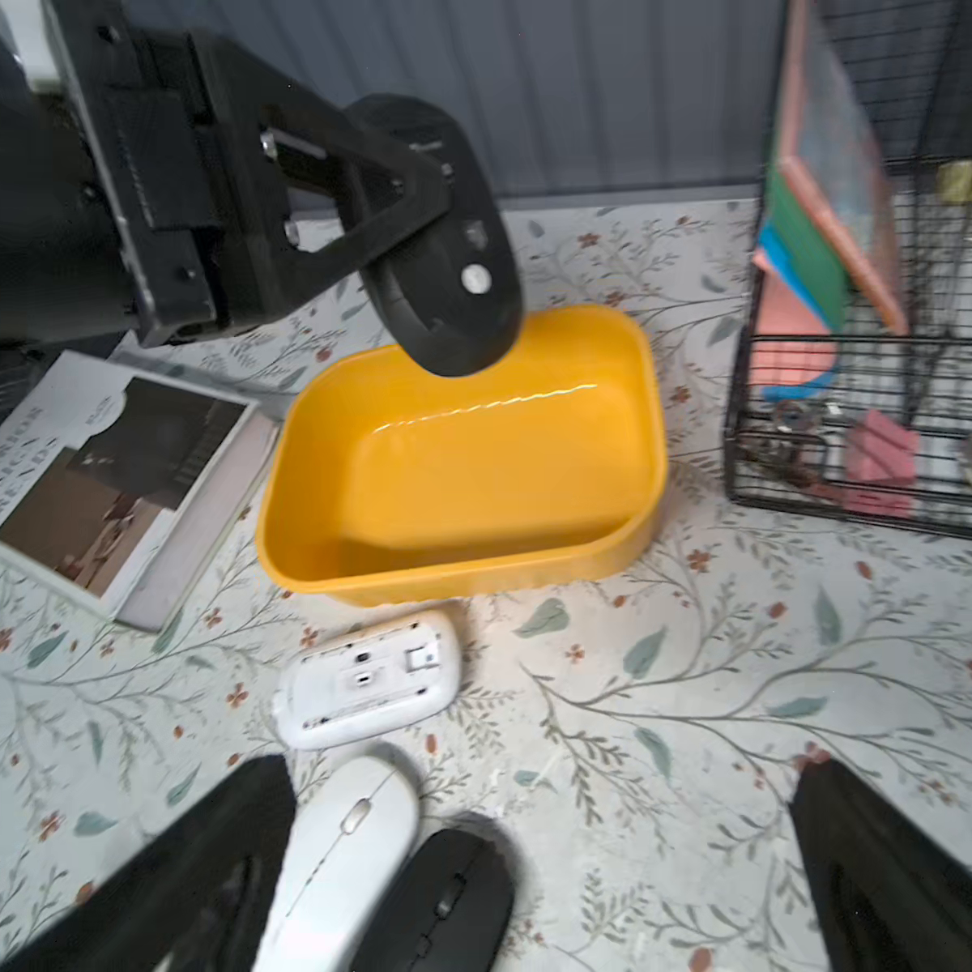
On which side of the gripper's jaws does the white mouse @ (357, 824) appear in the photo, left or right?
Left.
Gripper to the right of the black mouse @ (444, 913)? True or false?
True.
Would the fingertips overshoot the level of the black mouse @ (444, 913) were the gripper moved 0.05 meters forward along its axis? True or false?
False.
